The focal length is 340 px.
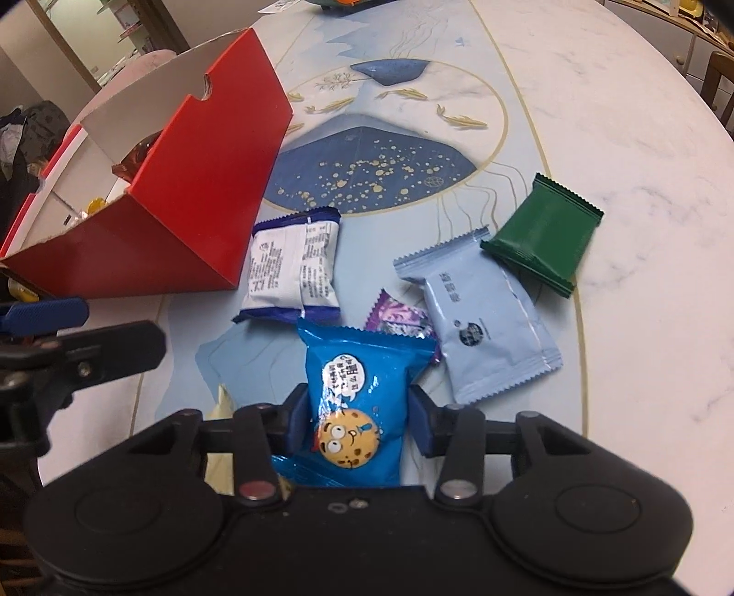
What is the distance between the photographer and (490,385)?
149 millimetres

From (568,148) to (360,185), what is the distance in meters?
0.166

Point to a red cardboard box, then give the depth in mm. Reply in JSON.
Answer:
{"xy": [192, 206], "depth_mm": 173}

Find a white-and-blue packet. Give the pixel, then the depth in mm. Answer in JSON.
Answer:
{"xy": [293, 266], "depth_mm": 194}

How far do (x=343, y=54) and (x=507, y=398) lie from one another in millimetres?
420

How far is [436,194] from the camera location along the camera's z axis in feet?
0.701

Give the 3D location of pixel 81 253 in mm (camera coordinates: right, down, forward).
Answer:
(-186, -39, 169)

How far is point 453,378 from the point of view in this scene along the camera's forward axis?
0.504 feet

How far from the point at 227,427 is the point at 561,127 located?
30.3cm

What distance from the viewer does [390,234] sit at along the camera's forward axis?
20.9cm

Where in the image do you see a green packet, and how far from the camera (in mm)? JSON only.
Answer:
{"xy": [542, 229], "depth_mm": 165}

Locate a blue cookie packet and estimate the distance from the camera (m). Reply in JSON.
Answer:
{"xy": [358, 390], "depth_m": 0.129}

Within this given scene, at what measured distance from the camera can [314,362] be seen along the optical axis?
0.442ft

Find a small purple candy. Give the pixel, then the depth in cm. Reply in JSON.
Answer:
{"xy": [399, 316], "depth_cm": 17.4}

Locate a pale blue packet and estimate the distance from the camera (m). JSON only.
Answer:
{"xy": [482, 321], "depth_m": 0.156}

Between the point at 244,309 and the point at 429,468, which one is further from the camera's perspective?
the point at 244,309

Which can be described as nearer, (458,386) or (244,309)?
(458,386)

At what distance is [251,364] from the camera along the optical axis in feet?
0.644

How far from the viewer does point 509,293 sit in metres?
0.159

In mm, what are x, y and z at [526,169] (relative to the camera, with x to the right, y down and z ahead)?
(118, -100, 206)

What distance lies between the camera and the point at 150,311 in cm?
23.6

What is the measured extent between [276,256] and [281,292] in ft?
0.096

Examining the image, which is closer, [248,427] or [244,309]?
[248,427]
